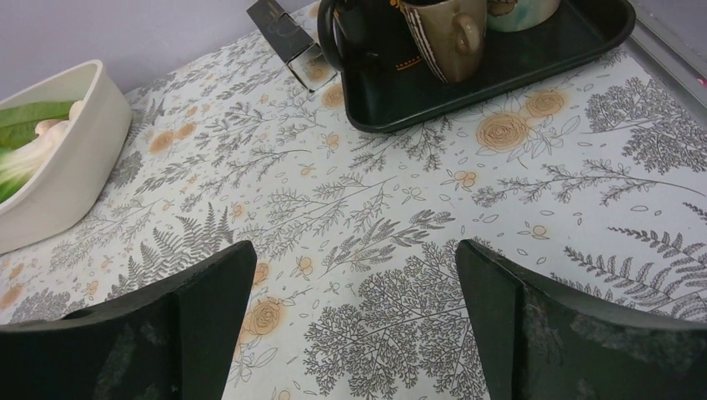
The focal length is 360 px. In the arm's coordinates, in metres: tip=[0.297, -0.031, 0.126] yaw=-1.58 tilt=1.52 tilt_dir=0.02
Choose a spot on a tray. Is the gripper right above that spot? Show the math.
Tray: pixel (534, 67)
Spot straight below the gripper: (421, 328)
Offset right in the image ≈ 0.124 m
Offset up in the image ≈ 0.208 m
Image right, in the arm's axes = (cos(yaw), sin(yaw)) = (cos(-1.58), sin(-1.58)) = (-0.009, -1.000)
Image up, in the arm's axes = (-sin(yaw), cos(yaw)) = (1.000, -0.009)
Move = offset right · image right + offset up · image up = 0.124 · (-0.009, -1.000) + 0.208 · (1.000, -0.009) = (0.207, -0.126) m
Target = tip + move = (0.297, -0.031) + (0.207, -0.126) = (0.504, -0.157) m
Length of the move = √(0.207² + (-0.126)²) = 0.242 m
Lined up (within 0.02 m)? 0.242 ≥ 0.02, so no
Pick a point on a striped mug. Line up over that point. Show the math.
Striped mug: pixel (442, 32)
Spot straight below the gripper: (421, 328)
Offset right in the image ≈ 0.056 m
Offset up in the image ≈ 0.201 m
Image right, in the arm's axes = (cos(yaw), sin(yaw)) = (cos(-1.58), sin(-1.58)) = (-0.009, -1.000)
Image up, in the arm's axes = (-sin(yaw), cos(yaw)) = (1.000, -0.009)
Move = offset right · image right + offset up · image up = 0.056 · (-0.009, -1.000) + 0.201 · (1.000, -0.009) = (0.200, -0.058) m
Target = tip + move = (0.297, -0.031) + (0.200, -0.058) = (0.497, -0.089) m
Length of the move = √(0.200² + (-0.058)²) = 0.208 m
Lined up before moving (within 0.02 m)? 0.208 ≥ 0.02, so no
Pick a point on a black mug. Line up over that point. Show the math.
Black mug: pixel (353, 25)
Spot straight below the gripper: (421, 328)
Offset right in the image ≈ -0.019 m
Offset up in the image ≈ 0.268 m
Image right, in the arm's axes = (cos(yaw), sin(yaw)) = (cos(-1.58), sin(-1.58)) = (-0.009, -1.000)
Image up, in the arm's axes = (-sin(yaw), cos(yaw)) = (1.000, -0.009)
Move = offset right · image right + offset up · image up = -0.019 · (-0.009, -1.000) + 0.268 · (1.000, -0.009) = (0.268, 0.017) m
Target = tip + move = (0.297, -0.031) + (0.268, 0.017) = (0.565, -0.014) m
Length of the move = √(0.268² + 0.017²) = 0.269 m
Lined up before moving (within 0.02 m)? 0.269 ≥ 0.02, so no
